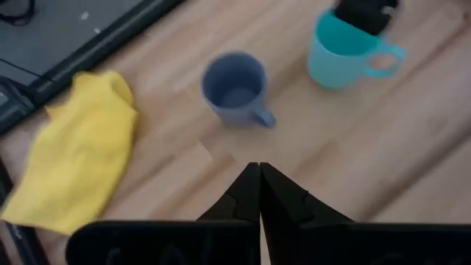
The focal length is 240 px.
| closest to end effector among the handle seen at column 266, row 120 and the black bar seen at column 30, row 249 | the handle |
| the cyan mug seen at column 346, row 48 lateral displacement relative to the gripper | right: 152 millimetres |
| fingertip approach distance the cyan mug seen at column 346, row 48 | 281 millimetres |
